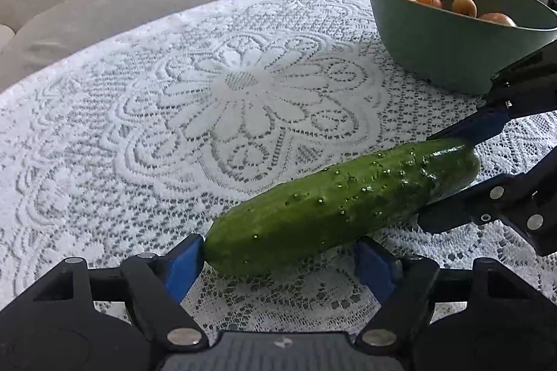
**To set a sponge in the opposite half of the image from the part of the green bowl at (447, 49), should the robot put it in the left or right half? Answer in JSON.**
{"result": "left"}

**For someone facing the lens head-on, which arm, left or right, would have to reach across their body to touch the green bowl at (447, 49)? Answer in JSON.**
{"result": "right"}

